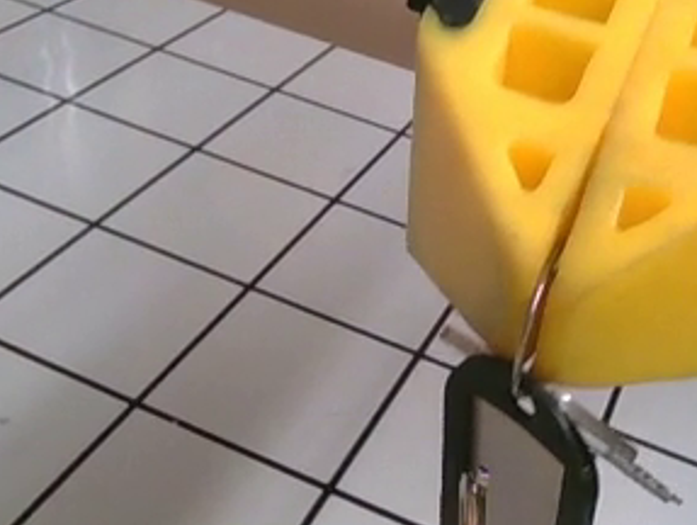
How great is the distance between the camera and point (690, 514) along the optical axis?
16.72 inches

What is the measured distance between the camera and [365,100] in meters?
0.701

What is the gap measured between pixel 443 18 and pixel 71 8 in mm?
715

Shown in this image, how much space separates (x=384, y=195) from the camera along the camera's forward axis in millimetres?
608

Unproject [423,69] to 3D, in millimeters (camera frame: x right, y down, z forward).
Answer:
(9, -22, 111)

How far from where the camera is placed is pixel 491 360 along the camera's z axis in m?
0.102

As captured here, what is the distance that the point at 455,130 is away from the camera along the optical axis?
10.5 centimetres

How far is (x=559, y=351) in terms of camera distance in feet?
0.317

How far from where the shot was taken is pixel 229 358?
1.575 ft

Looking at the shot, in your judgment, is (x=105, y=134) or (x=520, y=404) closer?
(x=520, y=404)

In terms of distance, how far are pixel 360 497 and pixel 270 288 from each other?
0.145 m

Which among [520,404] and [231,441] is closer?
[520,404]

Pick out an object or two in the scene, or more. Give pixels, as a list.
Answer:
- thin wire keyring (537, 319)

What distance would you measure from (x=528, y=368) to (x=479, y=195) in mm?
19

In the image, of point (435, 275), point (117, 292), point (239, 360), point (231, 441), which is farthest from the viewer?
point (117, 292)

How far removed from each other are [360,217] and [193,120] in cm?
14.8

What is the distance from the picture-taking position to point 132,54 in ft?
2.361

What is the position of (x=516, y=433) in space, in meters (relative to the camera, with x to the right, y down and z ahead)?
(0.018, 0.018, 0.100)
